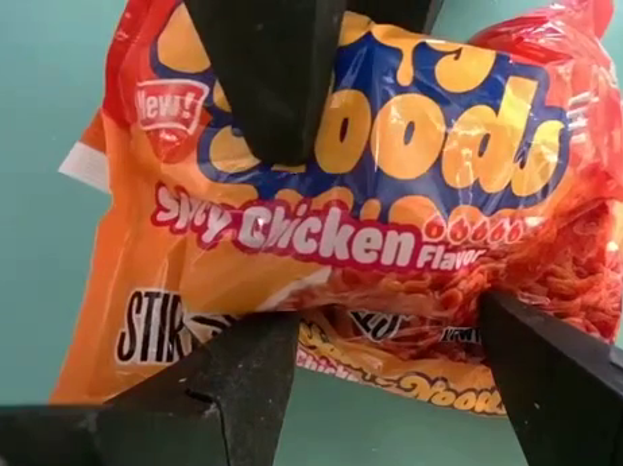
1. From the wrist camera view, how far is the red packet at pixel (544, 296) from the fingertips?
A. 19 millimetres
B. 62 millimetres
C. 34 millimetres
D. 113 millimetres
C.
